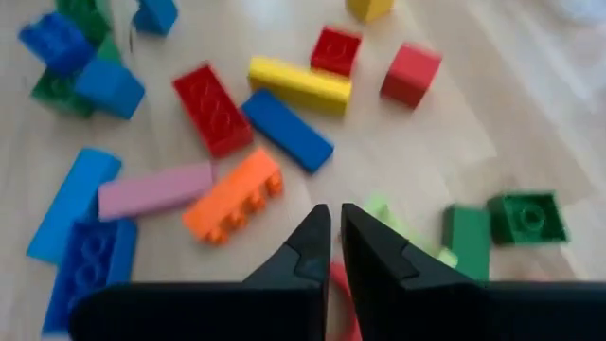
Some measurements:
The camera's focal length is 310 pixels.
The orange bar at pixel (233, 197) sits 9.0 centimeters from the gripper's fingertips.
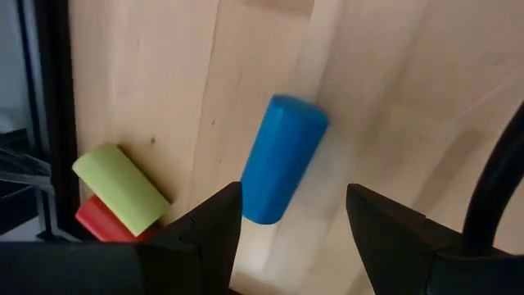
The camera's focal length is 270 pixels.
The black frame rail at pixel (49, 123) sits 17.4 centimeters from the gripper's fingertips.
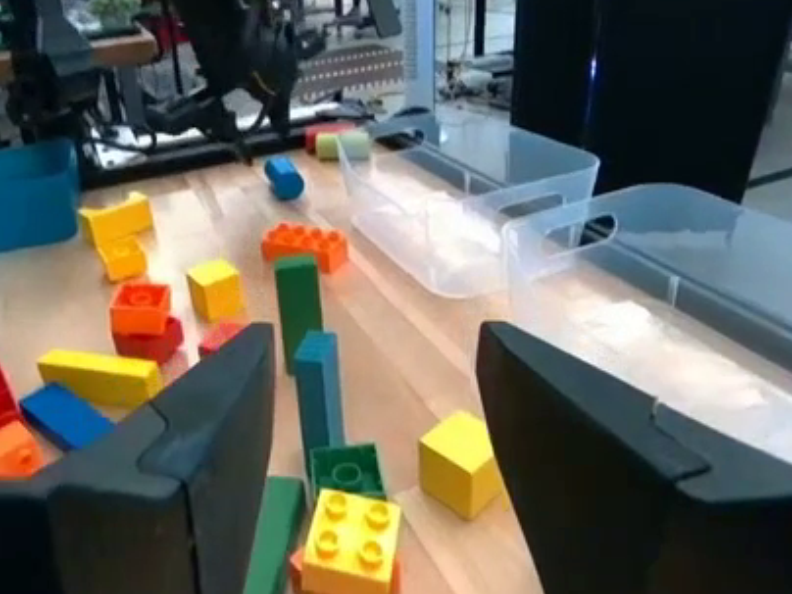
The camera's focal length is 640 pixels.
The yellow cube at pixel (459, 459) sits 19.5 centimeters from the gripper's fingertips.
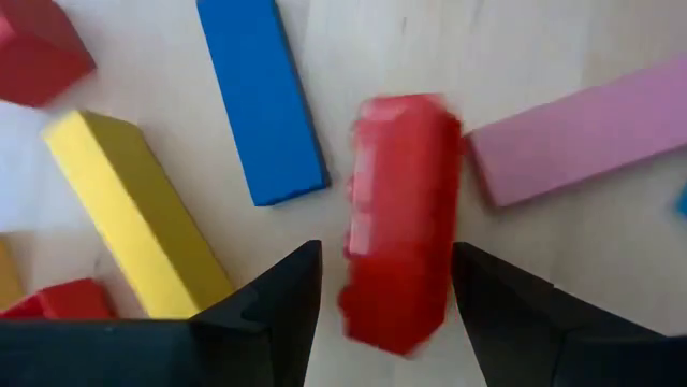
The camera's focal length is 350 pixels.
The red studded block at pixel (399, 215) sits 2.4 centimeters from the gripper's fingertips.
